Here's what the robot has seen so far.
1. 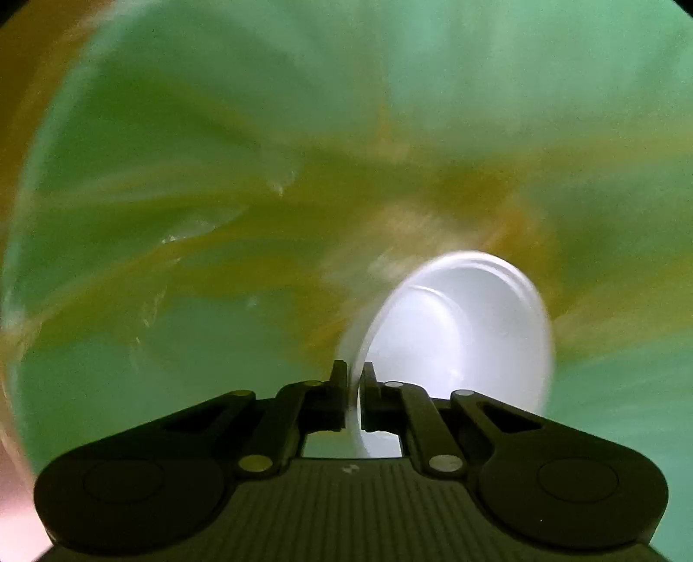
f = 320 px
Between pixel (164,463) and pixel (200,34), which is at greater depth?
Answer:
pixel (200,34)
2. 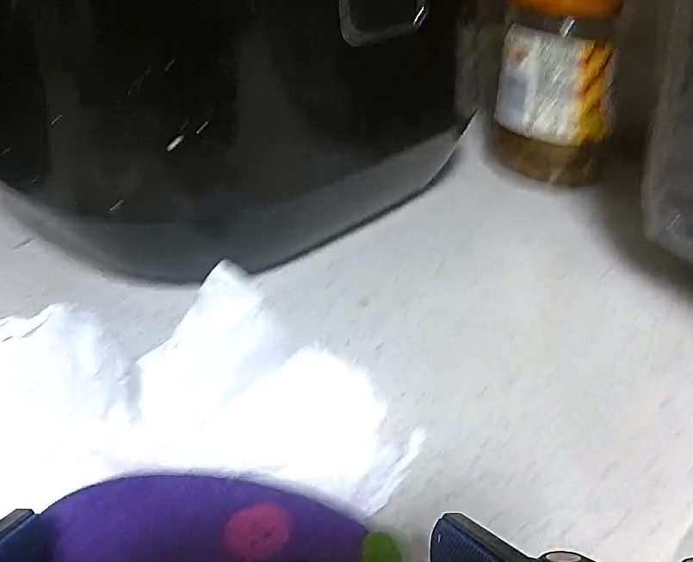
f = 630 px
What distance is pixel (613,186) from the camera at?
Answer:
38.5 cm
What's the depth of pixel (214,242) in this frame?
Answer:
27.4 cm
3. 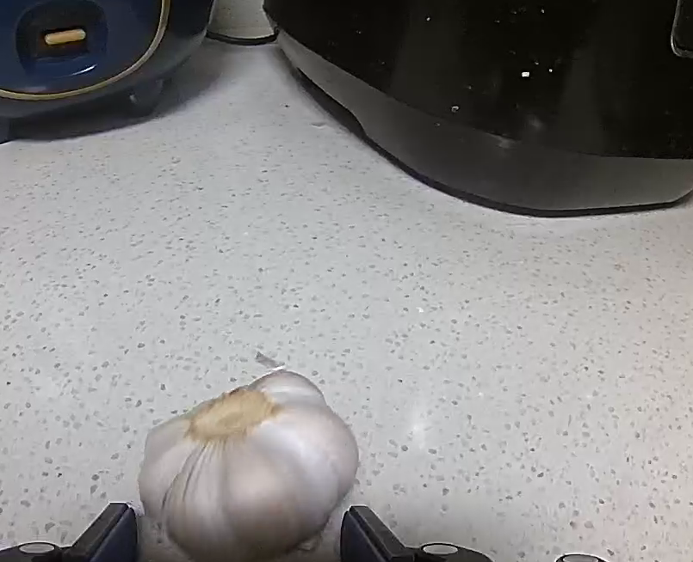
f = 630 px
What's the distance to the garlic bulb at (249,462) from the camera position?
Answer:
12.0 cm
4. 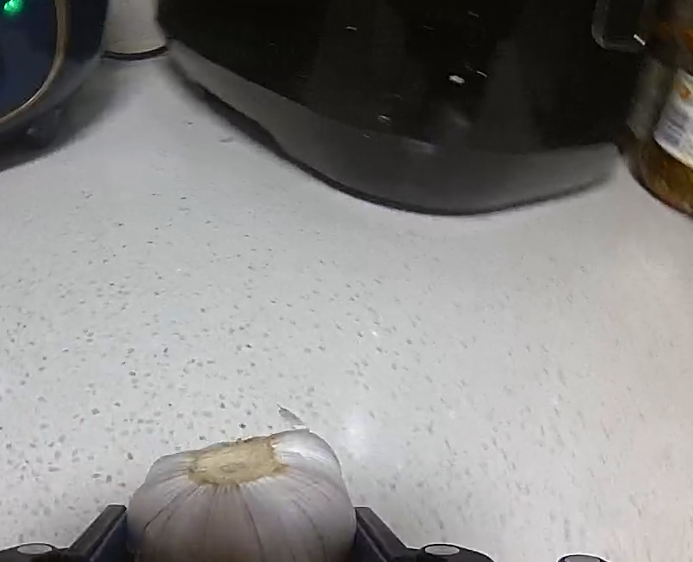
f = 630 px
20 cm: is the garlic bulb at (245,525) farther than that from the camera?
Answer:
no
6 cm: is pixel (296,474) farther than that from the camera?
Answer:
yes
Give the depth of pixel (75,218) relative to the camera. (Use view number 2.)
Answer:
26.3 cm
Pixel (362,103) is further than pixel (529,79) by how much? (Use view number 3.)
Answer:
5.9 cm
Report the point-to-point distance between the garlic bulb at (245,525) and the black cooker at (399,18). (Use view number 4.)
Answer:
23.2 cm
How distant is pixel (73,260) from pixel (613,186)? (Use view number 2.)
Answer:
32.6 cm
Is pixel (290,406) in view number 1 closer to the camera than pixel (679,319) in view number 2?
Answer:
yes
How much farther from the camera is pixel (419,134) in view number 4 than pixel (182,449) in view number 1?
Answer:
24.1 cm
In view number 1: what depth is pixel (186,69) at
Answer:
8.3 cm
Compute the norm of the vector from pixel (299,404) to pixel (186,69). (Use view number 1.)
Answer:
11.6 cm
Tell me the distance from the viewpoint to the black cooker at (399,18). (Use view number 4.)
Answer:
27.2 cm
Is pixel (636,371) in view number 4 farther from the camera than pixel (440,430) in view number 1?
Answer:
yes
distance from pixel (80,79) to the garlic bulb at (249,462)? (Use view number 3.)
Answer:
27.9 cm
